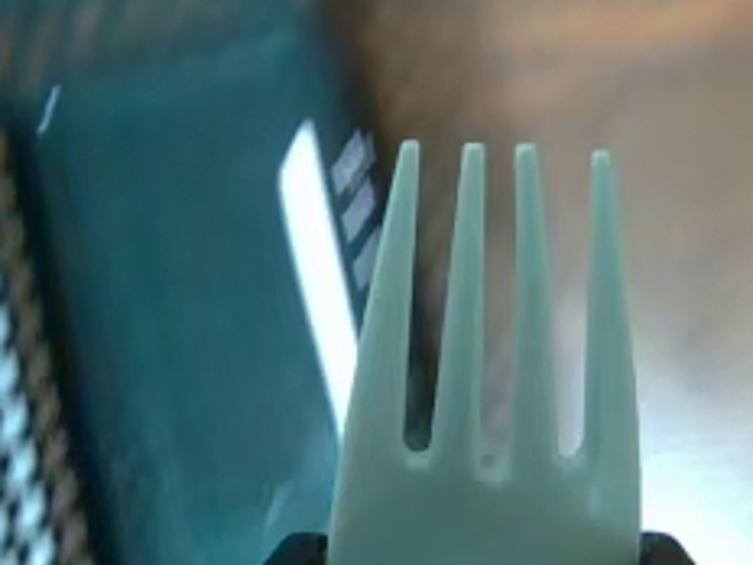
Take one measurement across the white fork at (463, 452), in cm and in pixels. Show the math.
True size ≈ 2.4 cm
Edges: (341, 449), (637, 457)
Apparent size = √((637 - 341)² + (457 - 449)²) = 296 px
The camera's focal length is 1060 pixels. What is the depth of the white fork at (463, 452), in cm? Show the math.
Distance from the camera = focal length · true size / apparent size = 1060 · 2.4 / 296 = 8.6 cm
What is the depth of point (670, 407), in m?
0.290
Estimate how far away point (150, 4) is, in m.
0.272
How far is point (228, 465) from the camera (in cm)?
30.9
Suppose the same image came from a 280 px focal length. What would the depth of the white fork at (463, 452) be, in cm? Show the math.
Distance from the camera = focal length · true size / apparent size = 280 · 2.4 / 296 = 2.3 cm
